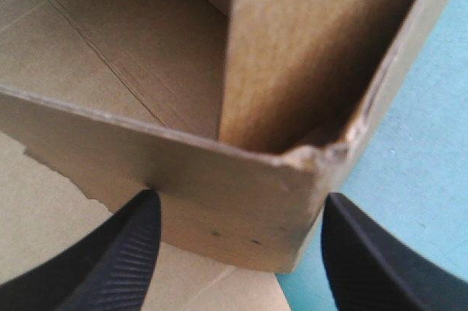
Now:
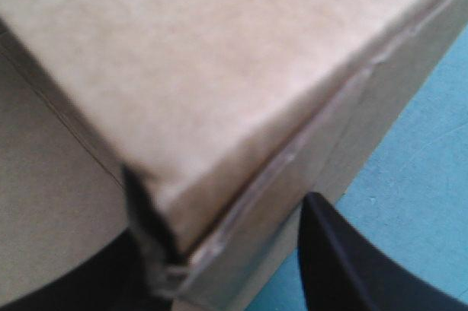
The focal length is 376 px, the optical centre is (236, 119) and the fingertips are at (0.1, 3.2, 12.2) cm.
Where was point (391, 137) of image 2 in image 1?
[411, 97]
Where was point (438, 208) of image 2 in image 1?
[453, 162]
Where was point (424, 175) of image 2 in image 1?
[441, 132]
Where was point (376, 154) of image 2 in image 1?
[397, 112]
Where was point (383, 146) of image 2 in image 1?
[404, 105]
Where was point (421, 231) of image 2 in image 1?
[437, 181]
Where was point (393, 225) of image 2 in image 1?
[411, 175]
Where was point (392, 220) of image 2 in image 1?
[410, 170]
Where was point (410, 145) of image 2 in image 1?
[429, 105]
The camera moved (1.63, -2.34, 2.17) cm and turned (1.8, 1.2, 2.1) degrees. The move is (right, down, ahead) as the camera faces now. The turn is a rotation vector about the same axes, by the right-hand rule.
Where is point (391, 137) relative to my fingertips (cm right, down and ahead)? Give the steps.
Match in image 1: (411, 97)
Lens distortion: small
Without the rotation = (411, 97) rotated by (-1.8, -1.2, -2.1) degrees = (401, 103)
Disparity in y = 103 - 137 = -34 px
Pixels from centre = 103 - 119 = -16 px
Depth = (focal length × move down - pixels from centre × move ahead) / disparity = (376 × (-2.34) - (-16) × 2.17) / (-34) = (-879.84 - (-34.72)) / (-34) = -845.12 / (-34) = 24.9 cm
Right of the camera = (x - centre x) × depth / focal length = (391 - 236) × 24.9 / 376 = 10.3 cm
Down from the camera = (y - centre y) × depth / focal length = (137 - 119) × 24.9 / 376 = 1.2 cm
From the fingertips = (right, down, depth) - fingertips = (10.3, 1.2, 24.9) - (0.1, 3.2, 12.2) = (10.2, -2.0, 12.7) cm
Is that point where the fingertips would close? no
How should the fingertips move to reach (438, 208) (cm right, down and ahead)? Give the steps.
Match in image 1: (453, 162)
Lens distortion: small
Without the rotation = (453, 162) rotated by (-1.8, -1.2, -2.1) degrees = (445, 166)
Disparity in y = 166 - 208 = -42 px
Pixels from centre = 166 - 119 = 47 px
Depth = (focal length × move down - pixels from centre × move ahead) / disparity = (376 × (-2.34) - 47 × 2.17) / (-42) = (-879.84 - 101.99) / (-42) = -981.83 / (-42) = 23.4 cm
Right of the camera ≈ 12.4 cm
Down from the camera ≈ 5.5 cm
From the fingertips = (right, down, depth) - fingertips = (12.4, 5.5, 23.4) - (0.1, 3.2, 12.2) = (12.3, 2.3, 11.2) cm
Is that point where the fingertips would close? no
